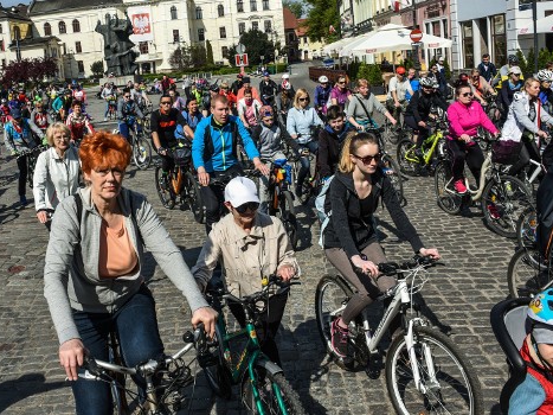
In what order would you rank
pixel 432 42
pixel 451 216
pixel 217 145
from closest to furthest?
pixel 217 145 < pixel 451 216 < pixel 432 42

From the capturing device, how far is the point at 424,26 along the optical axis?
151 ft

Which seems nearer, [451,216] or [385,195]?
[385,195]

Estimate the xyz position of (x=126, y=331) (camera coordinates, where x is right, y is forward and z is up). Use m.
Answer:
(-0.75, 3.59, -0.62)

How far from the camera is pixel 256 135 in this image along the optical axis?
12.2m

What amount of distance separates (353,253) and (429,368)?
96cm

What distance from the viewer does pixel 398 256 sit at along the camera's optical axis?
8.58 m

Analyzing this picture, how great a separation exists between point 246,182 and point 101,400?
1.64 meters

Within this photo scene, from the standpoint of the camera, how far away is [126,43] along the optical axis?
193ft

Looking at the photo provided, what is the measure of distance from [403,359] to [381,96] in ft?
93.9

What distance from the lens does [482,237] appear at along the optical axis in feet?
30.2

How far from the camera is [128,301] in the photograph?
12.3ft

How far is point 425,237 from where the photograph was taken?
9.43 metres

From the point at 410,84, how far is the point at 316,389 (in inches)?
628

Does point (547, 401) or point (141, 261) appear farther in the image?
point (141, 261)

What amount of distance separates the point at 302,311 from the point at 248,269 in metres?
2.47

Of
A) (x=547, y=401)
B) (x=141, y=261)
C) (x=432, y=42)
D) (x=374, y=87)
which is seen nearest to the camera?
(x=547, y=401)

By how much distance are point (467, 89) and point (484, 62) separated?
15277mm

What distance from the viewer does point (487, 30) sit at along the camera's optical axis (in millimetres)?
35631

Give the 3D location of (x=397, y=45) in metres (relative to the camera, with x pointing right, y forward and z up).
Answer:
(4.40, 26.42, 5.90)

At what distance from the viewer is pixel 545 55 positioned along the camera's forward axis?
26325mm

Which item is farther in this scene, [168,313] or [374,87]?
[374,87]

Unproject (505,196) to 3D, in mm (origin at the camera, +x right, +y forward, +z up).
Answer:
(2845, 9065, 140)
